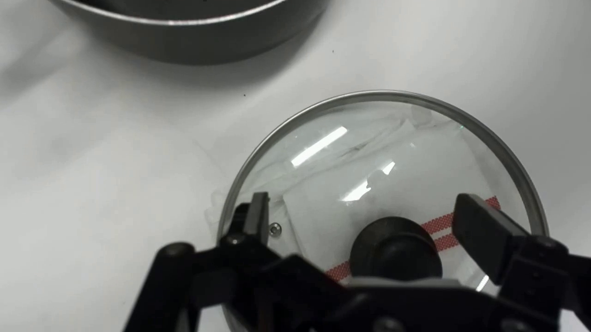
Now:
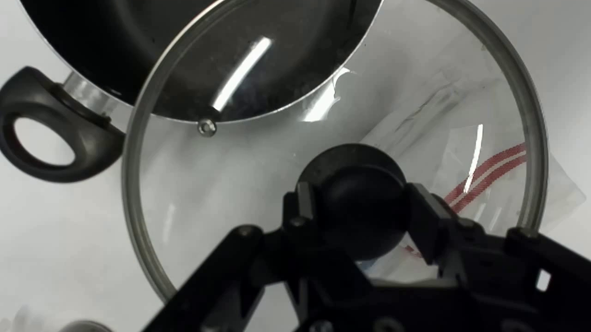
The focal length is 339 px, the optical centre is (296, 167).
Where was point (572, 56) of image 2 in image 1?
[554, 148]
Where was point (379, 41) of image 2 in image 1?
[352, 54]
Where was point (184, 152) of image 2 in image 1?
[82, 91]
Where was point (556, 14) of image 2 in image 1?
[545, 98]
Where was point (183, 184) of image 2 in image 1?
[64, 129]
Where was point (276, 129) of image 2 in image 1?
[203, 105]
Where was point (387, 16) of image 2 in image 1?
[368, 32]
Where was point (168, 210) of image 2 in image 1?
[29, 154]
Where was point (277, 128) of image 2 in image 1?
[204, 105]
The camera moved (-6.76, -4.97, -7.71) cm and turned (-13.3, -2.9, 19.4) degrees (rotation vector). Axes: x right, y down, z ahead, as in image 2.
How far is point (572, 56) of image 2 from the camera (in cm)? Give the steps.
Same point in image 1: (554, 148)
Lens distortion: small
Without the rotation = (554, 148) rotated by (13.3, 2.9, -19.4) degrees = (565, -35)
Shift in y = -35 − 56 = -91 px
Pixels from centre = -35 − 167 = -202 px
Depth = (focal length × move down − pixels from centre × move ahead) / shift = (339 × (-4.97) − (-202) × (-7.71)) / (-91) = (-1684.83 − 1557.42) / (-91) = -3242.25 / (-91) = 35.6 cm
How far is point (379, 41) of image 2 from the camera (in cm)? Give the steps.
Same point in image 1: (352, 54)
Lens distortion: small
Without the rotation = (352, 54) rotated by (13.3, 2.9, -19.4) degrees = (317, -60)
Shift in y = -60 − 41 = -101 px
Pixels from centre = -60 − 167 = -227 px
Depth = (focal length × move down − pixels from centre × move ahead) / shift = (339 × (-4.97) − (-227) × (-7.71)) / (-101) = (-1684.83 − 1750.17) / (-101) = -3435 / (-101) = 34.0 cm
